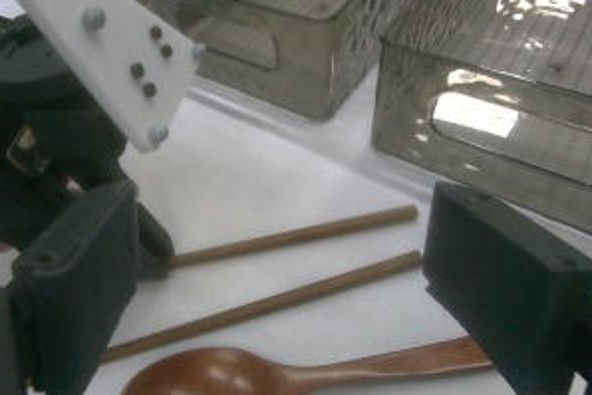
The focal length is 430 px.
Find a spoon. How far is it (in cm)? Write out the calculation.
Position in the image: (205, 380)
Endpoints: (129, 385), (460, 372)
Span in pixels = √((460 − 129)² + (385 − 372)²) = 331 px
Real span ≈ 13.9 cm
Distance from the camera = focal length × real span ÷ span in pixels = 430 × 13.9 ÷ 331 = 18.1 cm
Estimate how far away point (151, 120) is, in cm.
13.4
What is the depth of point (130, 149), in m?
0.296
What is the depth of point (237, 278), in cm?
22.6
